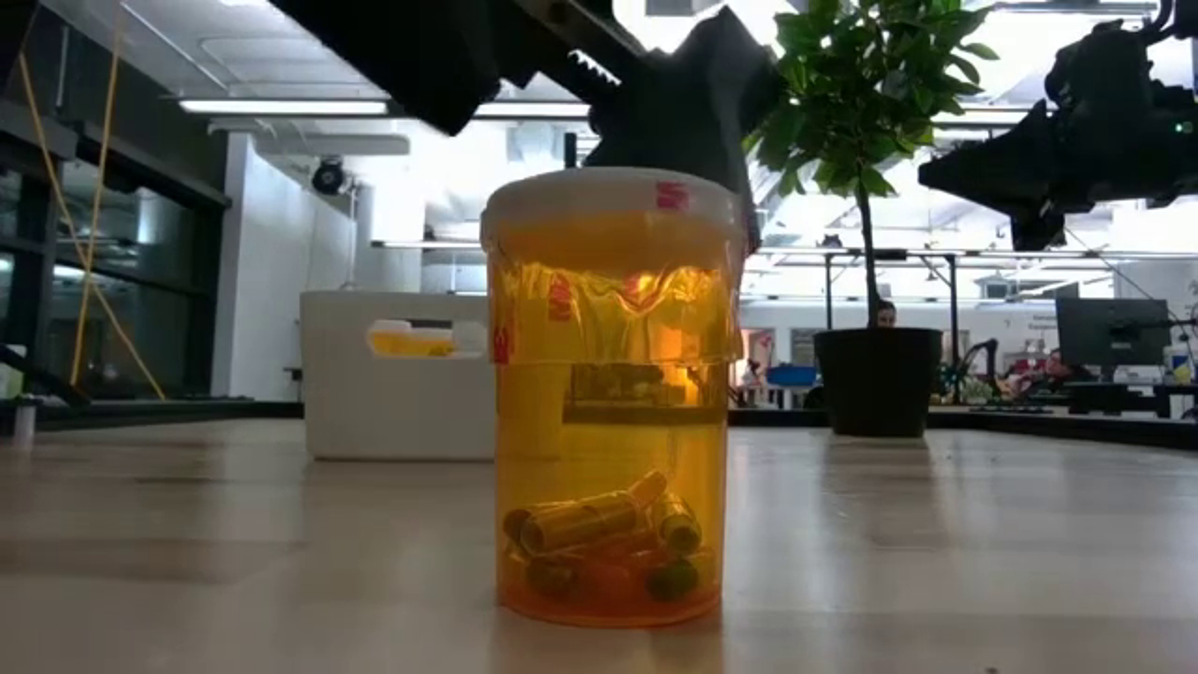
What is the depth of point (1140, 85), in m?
0.32
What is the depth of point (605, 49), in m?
0.17
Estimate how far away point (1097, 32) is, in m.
0.38
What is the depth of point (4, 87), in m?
0.36
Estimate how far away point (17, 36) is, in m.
0.36
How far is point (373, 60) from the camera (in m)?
0.10
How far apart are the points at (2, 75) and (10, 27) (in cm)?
2.9
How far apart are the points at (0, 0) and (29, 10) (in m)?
0.01
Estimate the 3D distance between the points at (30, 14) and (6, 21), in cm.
1.3
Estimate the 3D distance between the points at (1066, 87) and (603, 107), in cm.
40.7
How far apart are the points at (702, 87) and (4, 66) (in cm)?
43.6
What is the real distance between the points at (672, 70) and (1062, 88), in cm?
40.3
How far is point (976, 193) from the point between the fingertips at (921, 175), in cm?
3.8
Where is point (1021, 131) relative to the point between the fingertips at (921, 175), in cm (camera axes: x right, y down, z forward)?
4.6, -1.8, -3.9
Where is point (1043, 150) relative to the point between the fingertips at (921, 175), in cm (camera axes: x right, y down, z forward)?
4.5, 0.1, -6.0
